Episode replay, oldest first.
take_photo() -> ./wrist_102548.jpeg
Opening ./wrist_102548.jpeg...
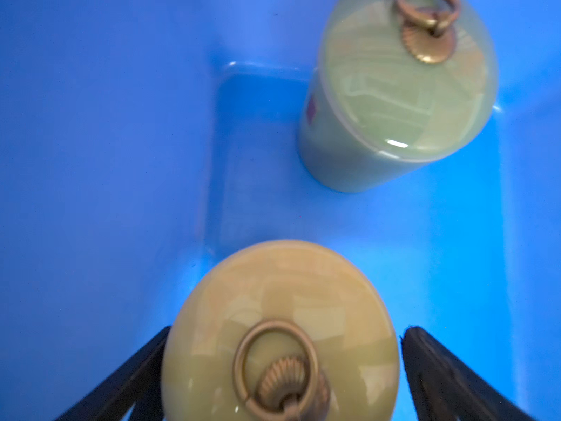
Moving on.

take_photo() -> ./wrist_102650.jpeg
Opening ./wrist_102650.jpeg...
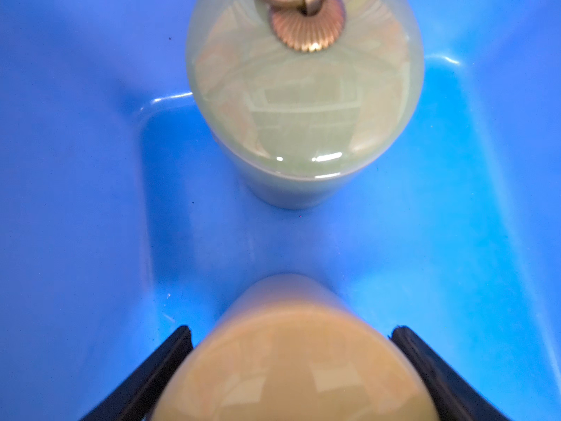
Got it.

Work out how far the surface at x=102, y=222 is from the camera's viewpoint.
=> Roughly 5.0 inches from the viewpoint.
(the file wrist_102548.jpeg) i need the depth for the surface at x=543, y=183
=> Approximately 6.5 inches.
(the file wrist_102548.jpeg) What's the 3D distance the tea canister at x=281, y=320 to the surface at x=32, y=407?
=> Roughly 2.8 inches in a straight line.
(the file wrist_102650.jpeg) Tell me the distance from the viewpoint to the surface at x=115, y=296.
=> Roughly 5.0 inches from the viewpoint.
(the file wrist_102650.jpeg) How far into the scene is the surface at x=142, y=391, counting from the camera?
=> Around 2.7 inches.
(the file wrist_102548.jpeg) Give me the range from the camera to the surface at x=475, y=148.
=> Somewhere near 7.4 inches.
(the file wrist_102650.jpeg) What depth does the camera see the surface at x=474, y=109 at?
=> I'd estimate 6.4 inches.
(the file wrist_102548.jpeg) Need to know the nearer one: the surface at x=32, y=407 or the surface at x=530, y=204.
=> It looks like the surface at x=32, y=407 is nearer.
